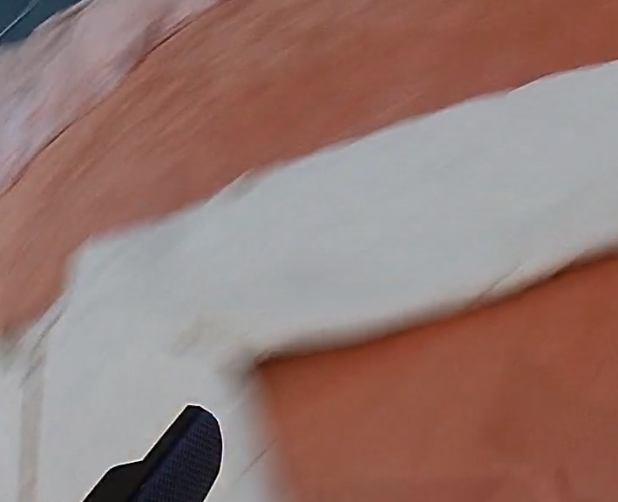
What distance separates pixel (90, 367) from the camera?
Close to 416 millimeters.
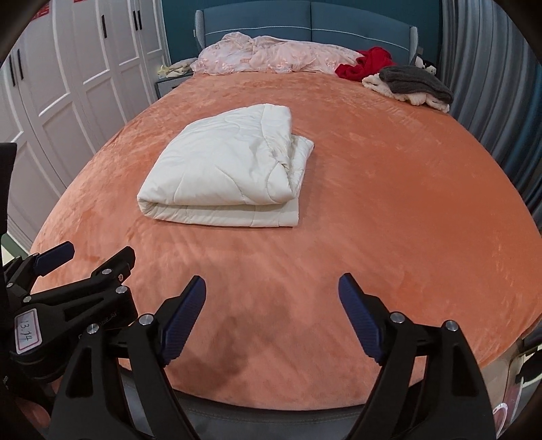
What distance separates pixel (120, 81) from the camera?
Close to 1017 millimeters.
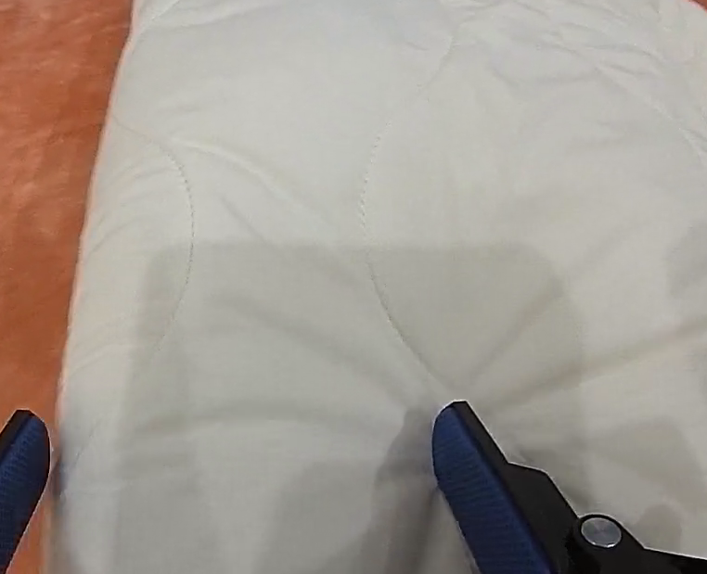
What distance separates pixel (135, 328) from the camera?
Close to 119 millimeters.
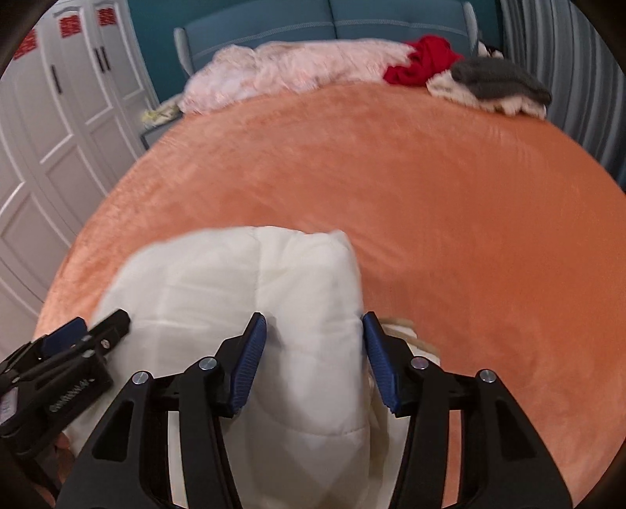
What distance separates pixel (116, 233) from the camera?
Close to 378 millimeters.
